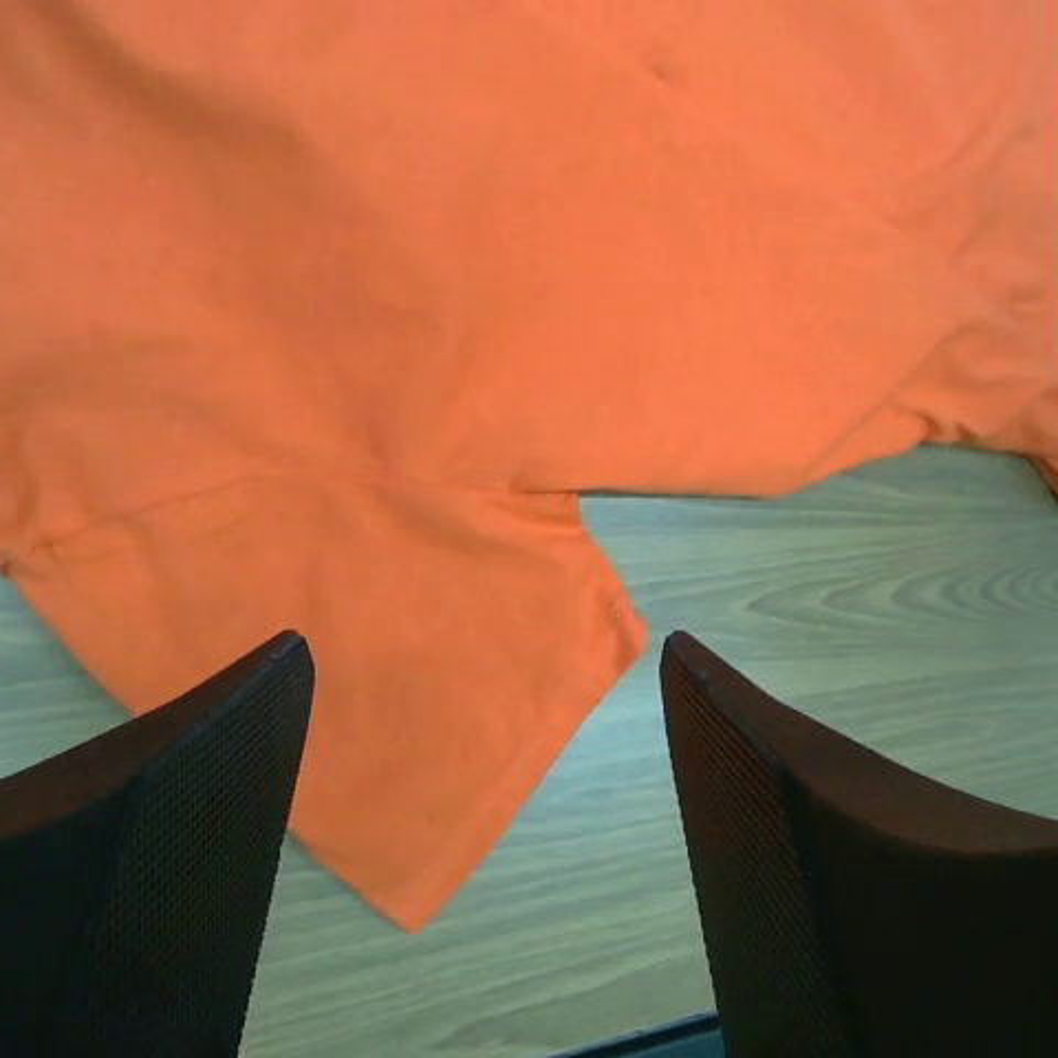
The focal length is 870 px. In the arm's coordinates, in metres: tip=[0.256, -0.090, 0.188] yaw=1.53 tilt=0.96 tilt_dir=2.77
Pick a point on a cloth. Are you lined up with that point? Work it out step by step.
Cloth: at (258, 320)
Going straight down, the gripper lands at: (295, 596)
Error right in the picture ≈ -0.013 m
Error up in the picture ≈ 0.098 m
Picture right, in the arm's axes = (cos(yaw), sin(yaw)) = (cos(1.53), sin(1.53)) = (0.041, 0.999)
Picture up, in the arm's axes = (-sin(yaw), cos(yaw)) = (-0.999, 0.041)
Move = error right × picture right + error up × picture up = -0.013 × (0.041, 0.999) + 0.098 × (-0.999, 0.041) = (-0.098, -0.009) m
Target = tip + move = (0.256, -0.090) + (-0.098, -0.009) = (0.158, -0.099) m
Length of the move = √((-0.098)² + (-0.009)²) = 0.098 m
Lined up (within 0.02 m)? 0.098 ≥ 0.02, so no
